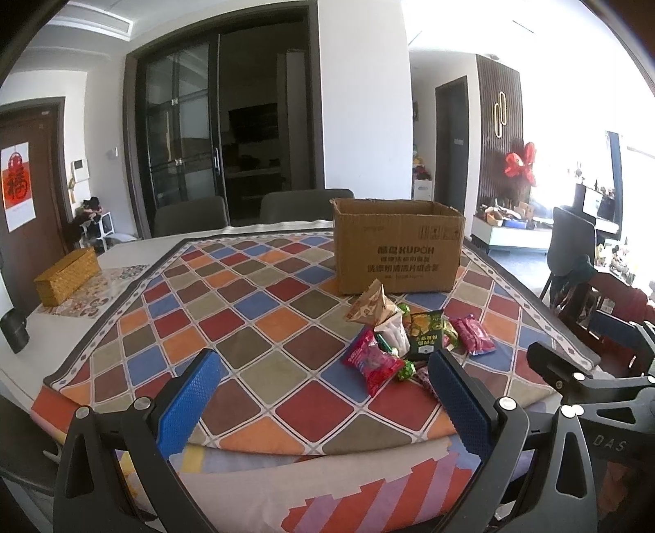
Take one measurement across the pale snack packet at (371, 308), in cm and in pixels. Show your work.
Actual span ≈ 4.4 cm
Edge pixels: (359, 297), (385, 320)
Span in pixels = √((385 - 359)² + (320 - 297)²) = 35 px
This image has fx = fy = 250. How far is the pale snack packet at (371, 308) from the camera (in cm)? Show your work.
Distance = focal length × actual span / span in pixels = 250 × 4.4 / 35 = 31.4 cm
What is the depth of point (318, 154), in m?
1.47
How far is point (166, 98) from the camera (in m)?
1.26
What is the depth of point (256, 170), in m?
3.24
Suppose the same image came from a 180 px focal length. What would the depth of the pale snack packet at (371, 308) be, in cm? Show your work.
Distance = focal length × actual span / span in pixels = 180 × 4.4 / 35 = 22.6 cm
